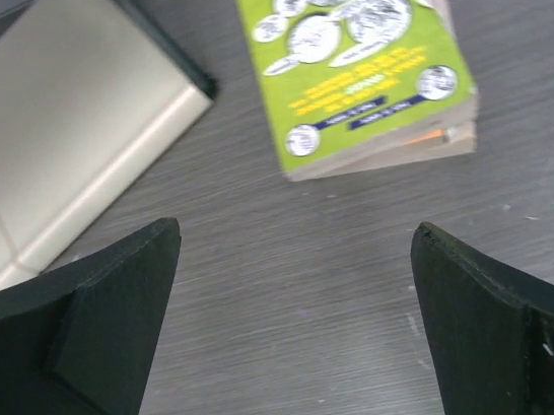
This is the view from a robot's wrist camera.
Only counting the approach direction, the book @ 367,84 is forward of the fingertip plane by 15 cm.
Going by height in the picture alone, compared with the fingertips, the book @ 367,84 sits higher.
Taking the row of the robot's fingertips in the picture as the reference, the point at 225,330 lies below it.
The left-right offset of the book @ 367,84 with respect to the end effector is 5 cm right.
